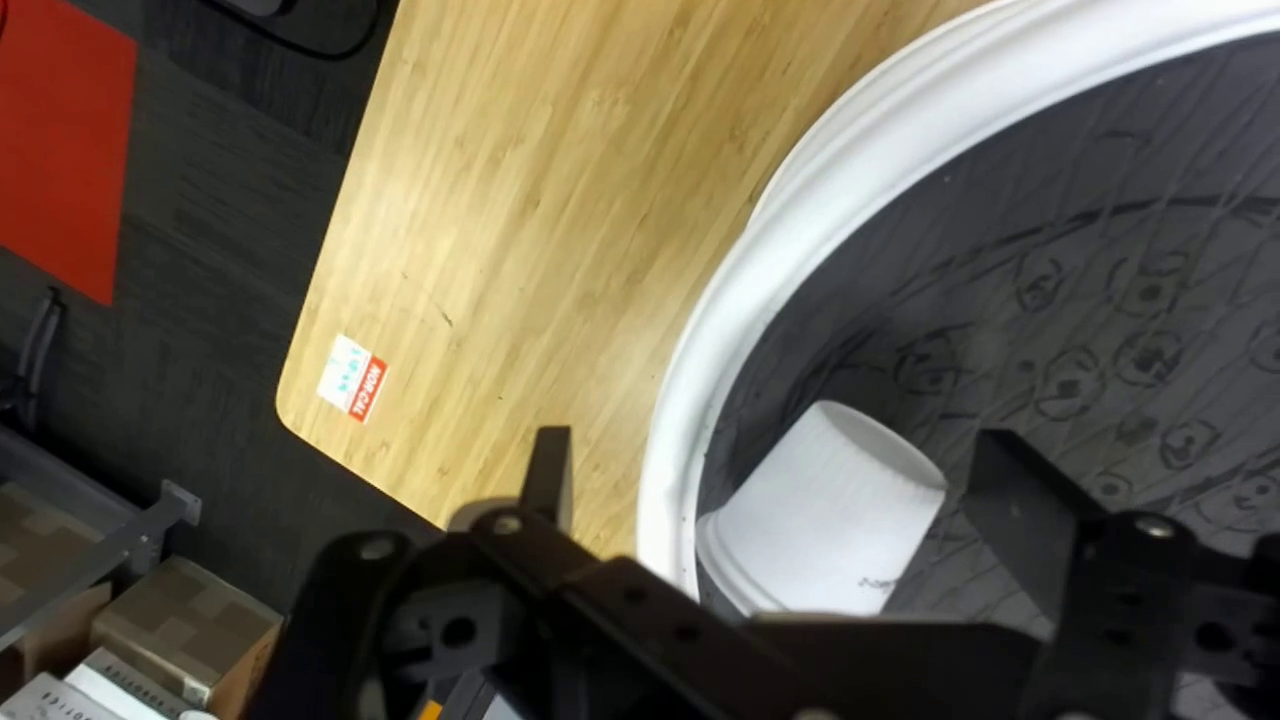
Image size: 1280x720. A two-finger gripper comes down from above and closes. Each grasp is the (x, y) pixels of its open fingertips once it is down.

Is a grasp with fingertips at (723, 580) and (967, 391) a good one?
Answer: Yes

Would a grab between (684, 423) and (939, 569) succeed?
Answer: Yes

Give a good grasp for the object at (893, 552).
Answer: [[676, 517], [979, 471]]

